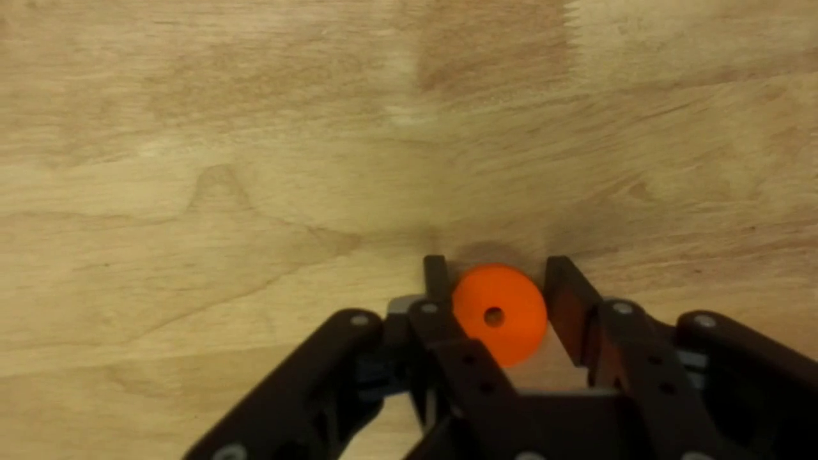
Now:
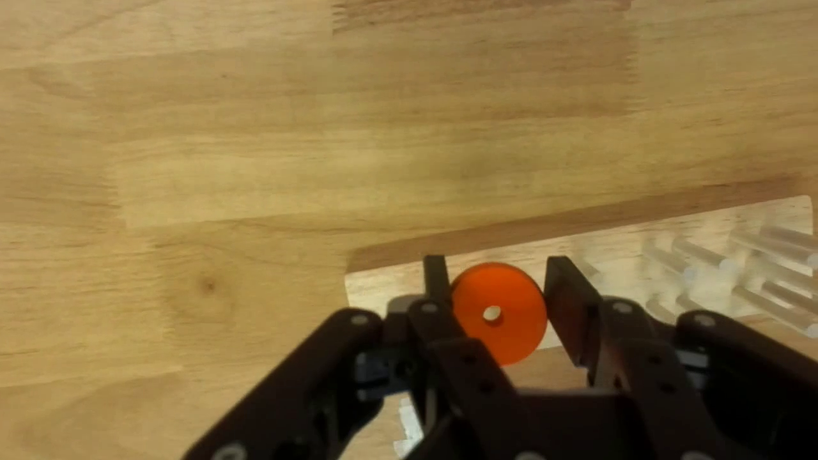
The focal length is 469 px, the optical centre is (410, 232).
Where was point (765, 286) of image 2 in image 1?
out of view
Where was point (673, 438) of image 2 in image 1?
on the gripper
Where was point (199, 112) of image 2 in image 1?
hidden
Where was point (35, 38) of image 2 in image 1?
[118, 332]
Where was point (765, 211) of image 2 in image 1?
out of view
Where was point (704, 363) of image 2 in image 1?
on the gripper
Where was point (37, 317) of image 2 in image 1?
out of view
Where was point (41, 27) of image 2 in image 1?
[126, 320]
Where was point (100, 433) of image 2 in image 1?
out of view
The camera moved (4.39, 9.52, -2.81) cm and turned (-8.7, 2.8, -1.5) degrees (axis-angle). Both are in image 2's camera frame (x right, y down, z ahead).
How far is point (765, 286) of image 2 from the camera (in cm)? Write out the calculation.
Same point in image 1: out of view, so can't triangulate
Depth by eye ≈ 22.9 cm
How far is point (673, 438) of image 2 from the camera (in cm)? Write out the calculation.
Same point in image 1: it moves with the camera, so can't triangulate
Depth by eye ≈ 7.3 cm
